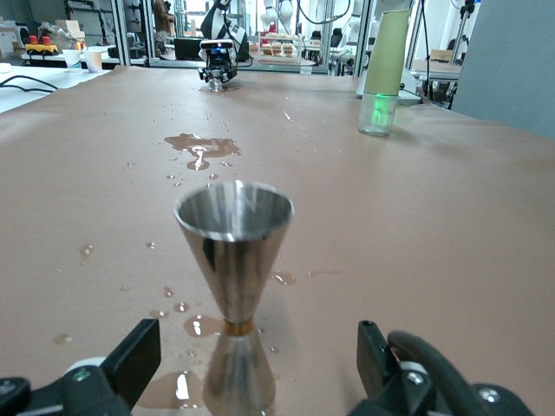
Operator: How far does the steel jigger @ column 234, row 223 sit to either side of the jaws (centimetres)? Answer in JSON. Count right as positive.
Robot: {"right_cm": -1}
